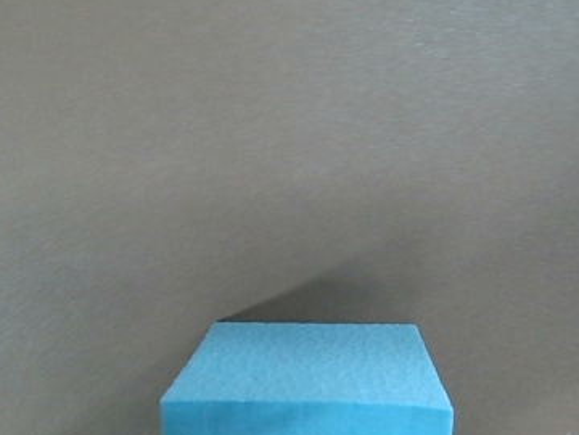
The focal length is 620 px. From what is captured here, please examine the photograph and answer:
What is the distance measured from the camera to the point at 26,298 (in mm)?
183

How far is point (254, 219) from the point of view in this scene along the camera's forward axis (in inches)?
6.98

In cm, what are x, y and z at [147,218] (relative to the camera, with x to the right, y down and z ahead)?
(-3.9, 0.0, 17.9)

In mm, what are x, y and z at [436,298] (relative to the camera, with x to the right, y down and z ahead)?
(43, 24, 177)

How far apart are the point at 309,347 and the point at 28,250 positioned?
84 mm

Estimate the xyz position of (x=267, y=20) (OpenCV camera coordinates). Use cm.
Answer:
(-0.5, -5.3, 17.2)

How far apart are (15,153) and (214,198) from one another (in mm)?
55

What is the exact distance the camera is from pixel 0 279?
0.182m

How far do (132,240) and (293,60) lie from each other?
0.220 feet

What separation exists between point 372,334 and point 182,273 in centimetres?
5.6

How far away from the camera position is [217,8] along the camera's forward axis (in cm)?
17.2

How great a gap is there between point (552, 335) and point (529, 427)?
2.9 cm

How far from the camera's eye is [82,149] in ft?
0.583

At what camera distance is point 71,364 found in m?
0.184

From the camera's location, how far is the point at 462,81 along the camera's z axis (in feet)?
0.560

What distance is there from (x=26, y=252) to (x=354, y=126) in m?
0.098

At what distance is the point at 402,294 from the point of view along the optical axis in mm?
178

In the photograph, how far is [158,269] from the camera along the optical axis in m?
0.180
